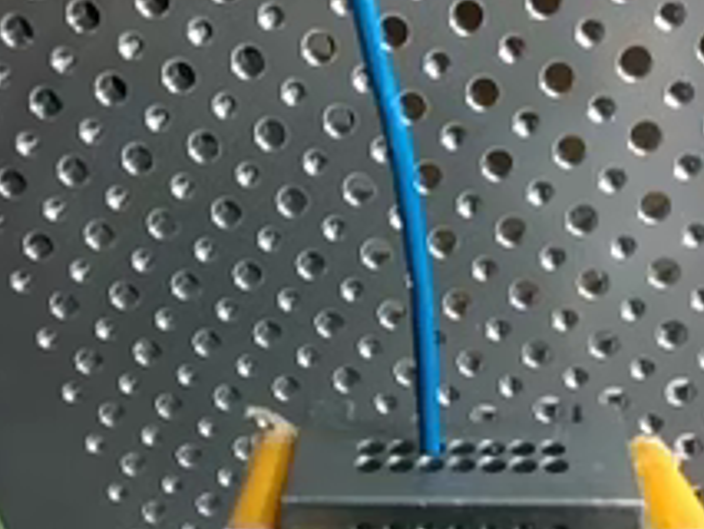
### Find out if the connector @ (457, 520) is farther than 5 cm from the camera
Yes.

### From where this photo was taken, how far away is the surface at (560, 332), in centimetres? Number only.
28.9

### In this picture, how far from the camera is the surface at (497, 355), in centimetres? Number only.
29.6

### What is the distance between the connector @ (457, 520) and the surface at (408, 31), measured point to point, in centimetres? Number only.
17.6

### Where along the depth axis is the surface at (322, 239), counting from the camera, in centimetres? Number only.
29.2

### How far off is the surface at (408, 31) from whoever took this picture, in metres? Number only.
0.263

